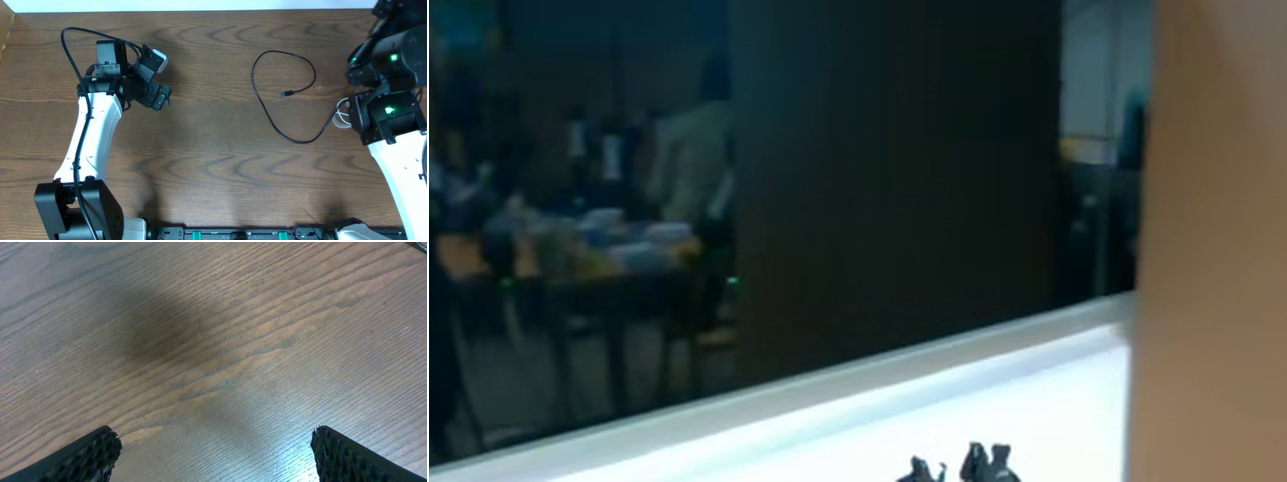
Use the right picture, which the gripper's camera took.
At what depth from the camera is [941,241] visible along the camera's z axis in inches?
64.01

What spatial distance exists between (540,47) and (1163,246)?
3.857 feet

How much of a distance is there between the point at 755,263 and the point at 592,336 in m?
0.32

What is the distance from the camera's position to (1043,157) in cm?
165.2

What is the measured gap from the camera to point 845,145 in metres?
1.60

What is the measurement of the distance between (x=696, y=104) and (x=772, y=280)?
1.189 feet

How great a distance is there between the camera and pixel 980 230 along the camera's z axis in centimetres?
163.7

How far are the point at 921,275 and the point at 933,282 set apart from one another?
1.18 inches

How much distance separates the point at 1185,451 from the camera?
26.57 inches

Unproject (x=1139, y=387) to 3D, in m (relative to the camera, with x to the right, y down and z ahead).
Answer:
(0.261, 0.136, 0.708)

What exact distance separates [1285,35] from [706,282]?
1.20 meters

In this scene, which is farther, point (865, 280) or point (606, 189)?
point (865, 280)

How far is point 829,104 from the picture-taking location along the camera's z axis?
1.59 meters

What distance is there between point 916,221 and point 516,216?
0.73 meters

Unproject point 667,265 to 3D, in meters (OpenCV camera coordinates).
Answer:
(-0.349, 0.047, 1.525)

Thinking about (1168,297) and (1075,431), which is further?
(1075,431)

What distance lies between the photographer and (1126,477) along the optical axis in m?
0.74

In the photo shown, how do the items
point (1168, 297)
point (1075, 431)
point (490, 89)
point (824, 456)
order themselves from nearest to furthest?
point (824, 456) < point (1168, 297) < point (1075, 431) < point (490, 89)

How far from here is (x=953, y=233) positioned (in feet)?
5.34

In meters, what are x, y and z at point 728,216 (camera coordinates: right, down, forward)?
(-0.243, -0.046, 1.561)

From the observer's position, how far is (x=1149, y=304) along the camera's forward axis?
2.244 ft

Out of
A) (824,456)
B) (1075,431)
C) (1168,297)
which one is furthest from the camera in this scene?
(1075,431)

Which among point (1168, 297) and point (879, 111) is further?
point (879, 111)
